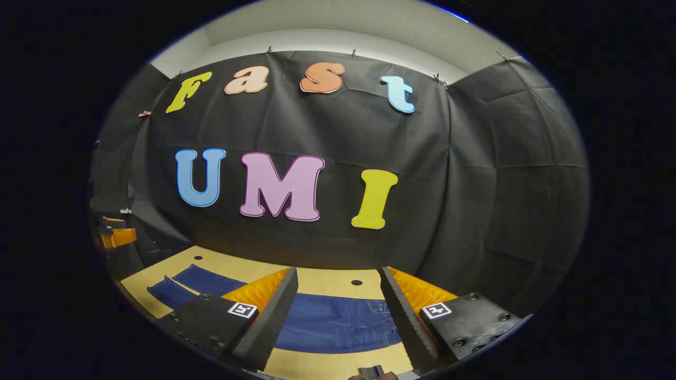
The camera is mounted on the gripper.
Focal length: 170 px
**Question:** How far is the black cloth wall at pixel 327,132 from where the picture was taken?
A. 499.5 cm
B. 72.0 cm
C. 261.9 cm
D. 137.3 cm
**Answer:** B. 72.0 cm

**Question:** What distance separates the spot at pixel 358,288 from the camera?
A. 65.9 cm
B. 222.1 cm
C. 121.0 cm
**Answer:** A. 65.9 cm

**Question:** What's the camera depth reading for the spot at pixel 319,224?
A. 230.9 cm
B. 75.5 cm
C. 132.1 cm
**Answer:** B. 75.5 cm

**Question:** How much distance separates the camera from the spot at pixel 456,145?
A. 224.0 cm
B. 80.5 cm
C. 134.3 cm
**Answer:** B. 80.5 cm

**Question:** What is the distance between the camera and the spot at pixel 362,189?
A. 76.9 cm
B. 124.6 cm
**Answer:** A. 76.9 cm

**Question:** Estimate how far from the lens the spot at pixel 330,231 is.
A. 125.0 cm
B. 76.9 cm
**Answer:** B. 76.9 cm

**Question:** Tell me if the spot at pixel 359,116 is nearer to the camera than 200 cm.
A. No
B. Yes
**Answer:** B. Yes

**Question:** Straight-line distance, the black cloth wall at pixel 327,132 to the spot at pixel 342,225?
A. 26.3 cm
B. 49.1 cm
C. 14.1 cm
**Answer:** B. 49.1 cm

